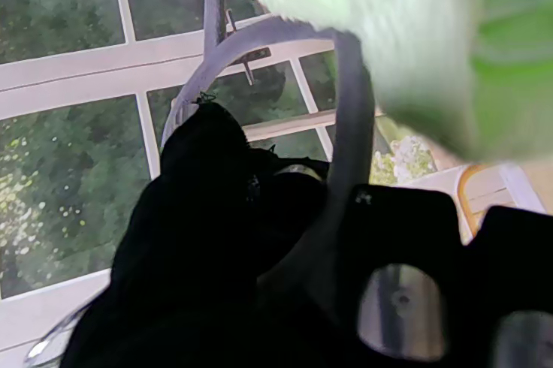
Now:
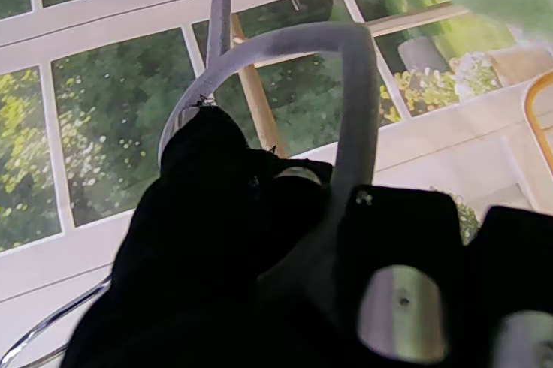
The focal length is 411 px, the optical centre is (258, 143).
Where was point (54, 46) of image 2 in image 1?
[3, 104]
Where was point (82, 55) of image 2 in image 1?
[31, 117]
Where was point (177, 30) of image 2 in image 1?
[132, 97]
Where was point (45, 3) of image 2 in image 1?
[0, 60]
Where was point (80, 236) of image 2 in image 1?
[6, 310]
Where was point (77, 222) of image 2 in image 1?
[3, 294]
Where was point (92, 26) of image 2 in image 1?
[45, 87]
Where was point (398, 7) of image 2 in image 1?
hidden
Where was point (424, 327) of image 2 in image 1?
on the gripper
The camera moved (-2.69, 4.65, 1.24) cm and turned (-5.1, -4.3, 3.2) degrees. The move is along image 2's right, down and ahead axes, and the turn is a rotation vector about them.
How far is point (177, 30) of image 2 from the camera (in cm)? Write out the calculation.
Same point in image 1: (132, 97)
Lens distortion: small
Without the rotation = (132, 97) rotated by (5.1, 4.3, -3.2) degrees = (160, 67)
Shift in y = 67 - 30 = 37 px
Pixels from centre = 67 - 143 = -76 px
Depth = (focal length · move down - pixels from centre · move ahead) / shift = (411 · 4.65 - (-76) · 1.24) / 37 = (1911.15 - (-94.24)) / 37 = 2005.39 / 37 = 54.2 cm
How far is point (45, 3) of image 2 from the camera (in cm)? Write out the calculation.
Same point in image 1: (0, 60)
Lens distortion: small
Without the rotation = (0, 60) rotated by (5.1, 4.3, -3.2) degrees = (31, 39)
Shift in y = 39 - 3 = 36 px
Pixels from centre = 39 - 143 = -104 px
Depth = (focal length · move down - pixels from centre · move ahead) / shift = (411 · 4.65 - (-104) · 1.24) / 36 = (1911.15 - (-128.96)) / 36 = 2040.11 / 36 = 56.7 cm
